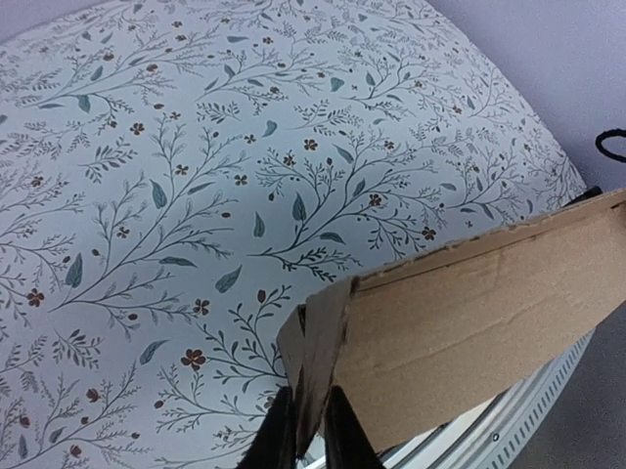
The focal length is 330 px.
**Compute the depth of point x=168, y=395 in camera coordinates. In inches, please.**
9.3 in

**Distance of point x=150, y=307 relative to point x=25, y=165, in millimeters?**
225 mm

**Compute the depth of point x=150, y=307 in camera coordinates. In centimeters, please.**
26.1 cm

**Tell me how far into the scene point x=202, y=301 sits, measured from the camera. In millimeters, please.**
276 mm

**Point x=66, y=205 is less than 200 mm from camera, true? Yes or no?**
No

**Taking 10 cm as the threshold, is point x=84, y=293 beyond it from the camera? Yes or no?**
Yes

